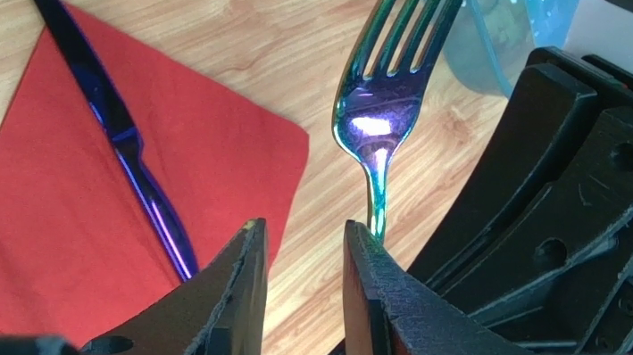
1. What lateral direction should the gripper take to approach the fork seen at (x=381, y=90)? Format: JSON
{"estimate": "right"}
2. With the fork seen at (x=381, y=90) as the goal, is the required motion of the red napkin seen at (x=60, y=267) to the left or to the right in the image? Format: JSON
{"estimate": "right"}
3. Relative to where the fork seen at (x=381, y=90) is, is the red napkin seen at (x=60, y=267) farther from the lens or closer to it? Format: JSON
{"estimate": "farther"}
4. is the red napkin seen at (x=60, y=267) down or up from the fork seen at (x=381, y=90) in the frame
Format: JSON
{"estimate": "down"}
